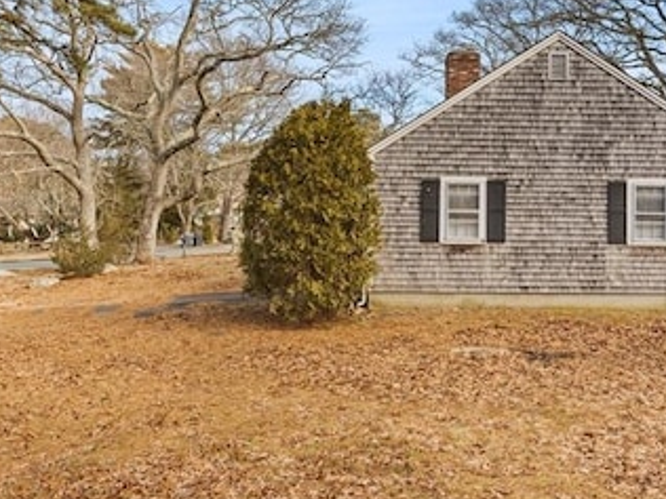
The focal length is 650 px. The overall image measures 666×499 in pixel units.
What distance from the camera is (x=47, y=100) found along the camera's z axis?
25.3 meters

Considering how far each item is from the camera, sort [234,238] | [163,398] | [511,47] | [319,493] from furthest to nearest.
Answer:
[234,238] > [511,47] > [163,398] > [319,493]

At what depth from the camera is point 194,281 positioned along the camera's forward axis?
794 inches

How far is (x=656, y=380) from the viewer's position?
8294 millimetres

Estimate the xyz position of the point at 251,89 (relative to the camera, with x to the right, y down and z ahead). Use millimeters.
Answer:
(-3271, -6662, 27064)

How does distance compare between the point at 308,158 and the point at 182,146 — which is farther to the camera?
the point at 182,146

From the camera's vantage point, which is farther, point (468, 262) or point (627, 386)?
point (468, 262)

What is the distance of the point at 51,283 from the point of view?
2155cm

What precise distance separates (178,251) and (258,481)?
33.1 meters

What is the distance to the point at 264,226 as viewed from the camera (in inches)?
465

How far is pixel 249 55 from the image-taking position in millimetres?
25261

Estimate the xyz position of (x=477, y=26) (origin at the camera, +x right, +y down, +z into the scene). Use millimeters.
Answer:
(5927, -9134, 25826)

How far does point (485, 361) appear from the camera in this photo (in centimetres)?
937

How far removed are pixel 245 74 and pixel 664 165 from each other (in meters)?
22.6

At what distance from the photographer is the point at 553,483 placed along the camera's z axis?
5242 mm

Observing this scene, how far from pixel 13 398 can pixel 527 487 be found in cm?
597

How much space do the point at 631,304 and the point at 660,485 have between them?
8.81 meters

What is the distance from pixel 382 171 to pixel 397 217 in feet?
3.34

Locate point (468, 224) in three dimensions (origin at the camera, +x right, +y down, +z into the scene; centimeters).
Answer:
(287, -55, 1349)

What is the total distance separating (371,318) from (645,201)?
6240mm

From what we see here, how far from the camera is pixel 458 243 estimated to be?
44.2ft

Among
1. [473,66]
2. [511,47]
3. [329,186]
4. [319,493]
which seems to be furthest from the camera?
[511,47]

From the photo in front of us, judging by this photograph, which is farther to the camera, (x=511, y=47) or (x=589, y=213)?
(x=511, y=47)
